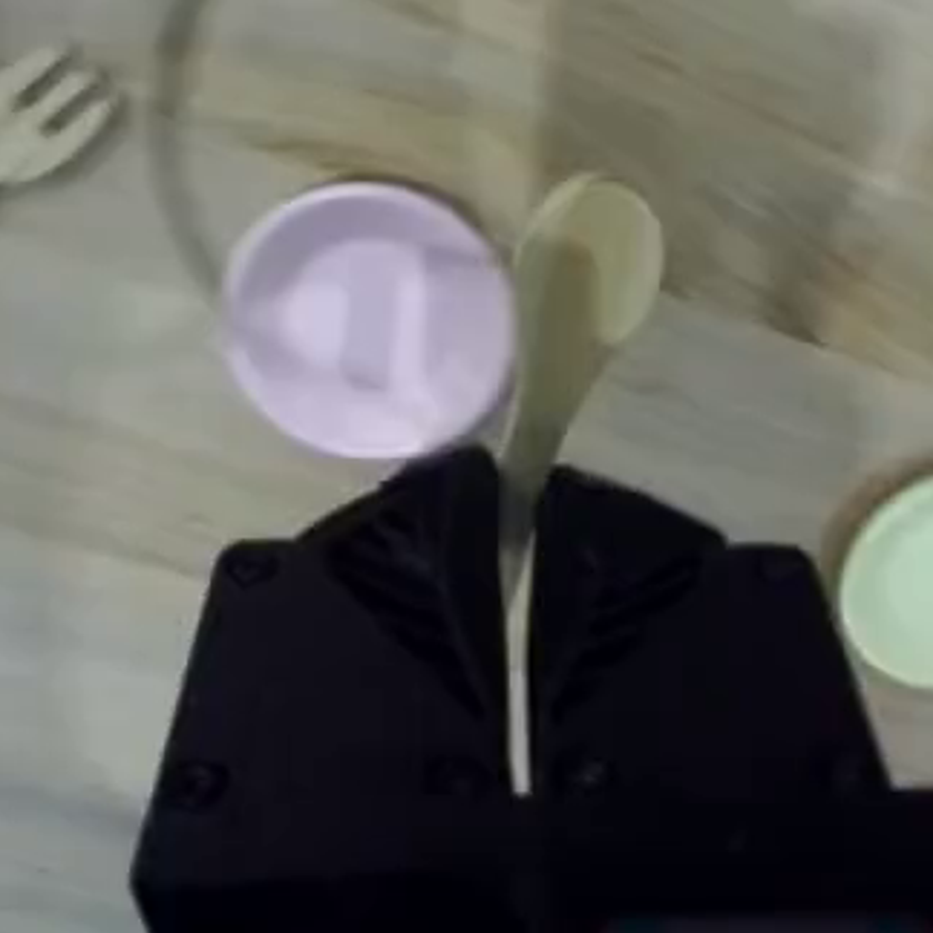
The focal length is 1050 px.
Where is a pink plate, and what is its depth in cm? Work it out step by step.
Location: (367, 289)
Endpoints: (370, 182), (370, 459)
Span in the image = 459 − 182 = 277 px
Real span ≈ 7.8 cm
Depth = focal length × real span / span in the image = 1050 × 7.8 / 277 = 29.6 cm
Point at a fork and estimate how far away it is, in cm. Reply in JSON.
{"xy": [41, 110], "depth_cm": 26.6}
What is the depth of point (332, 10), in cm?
26.2
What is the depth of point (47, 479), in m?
0.31
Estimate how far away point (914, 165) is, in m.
0.28
